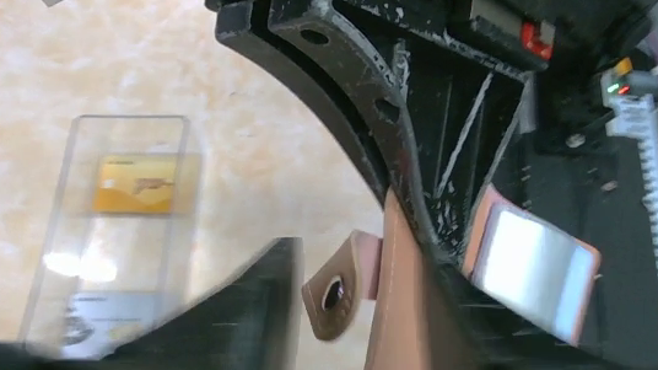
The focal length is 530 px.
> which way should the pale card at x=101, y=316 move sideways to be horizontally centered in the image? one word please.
right
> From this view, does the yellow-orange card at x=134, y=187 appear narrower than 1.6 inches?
Nope
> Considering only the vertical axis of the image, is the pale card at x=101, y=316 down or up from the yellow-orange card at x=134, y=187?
down
